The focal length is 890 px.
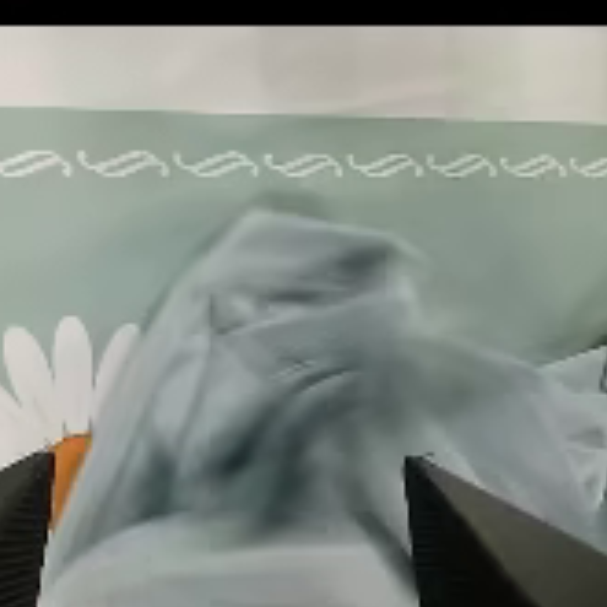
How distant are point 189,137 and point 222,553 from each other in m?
0.154

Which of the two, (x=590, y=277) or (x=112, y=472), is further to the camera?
(x=590, y=277)

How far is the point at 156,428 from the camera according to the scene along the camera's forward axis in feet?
1.041

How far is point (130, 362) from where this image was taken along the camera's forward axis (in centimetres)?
31.4

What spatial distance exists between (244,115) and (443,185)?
89mm

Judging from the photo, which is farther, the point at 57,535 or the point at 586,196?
the point at 586,196

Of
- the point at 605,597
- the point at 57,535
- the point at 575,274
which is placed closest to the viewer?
the point at 605,597

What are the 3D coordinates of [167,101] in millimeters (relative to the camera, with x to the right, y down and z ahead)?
(-49, -73, 320)

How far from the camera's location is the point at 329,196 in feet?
1.135

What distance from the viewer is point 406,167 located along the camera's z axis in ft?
1.180

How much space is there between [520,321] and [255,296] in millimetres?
120

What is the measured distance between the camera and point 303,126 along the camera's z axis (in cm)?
34.2

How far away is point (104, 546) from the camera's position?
0.999ft

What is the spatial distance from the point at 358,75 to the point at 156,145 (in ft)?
0.285

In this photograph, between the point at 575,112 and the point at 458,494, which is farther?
the point at 575,112

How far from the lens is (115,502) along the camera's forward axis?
0.308 meters

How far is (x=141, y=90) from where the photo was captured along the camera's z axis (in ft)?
1.036

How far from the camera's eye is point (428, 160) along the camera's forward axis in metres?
0.364

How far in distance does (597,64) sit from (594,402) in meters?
0.148

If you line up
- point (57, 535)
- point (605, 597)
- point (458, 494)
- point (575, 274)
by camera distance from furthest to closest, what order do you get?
point (575, 274) > point (57, 535) > point (458, 494) > point (605, 597)

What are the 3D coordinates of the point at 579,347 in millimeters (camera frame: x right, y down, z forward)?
(120, 19, 395)

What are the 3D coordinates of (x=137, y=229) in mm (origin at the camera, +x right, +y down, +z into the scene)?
(-59, -26, 315)

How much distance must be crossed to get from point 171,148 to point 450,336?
0.450ft
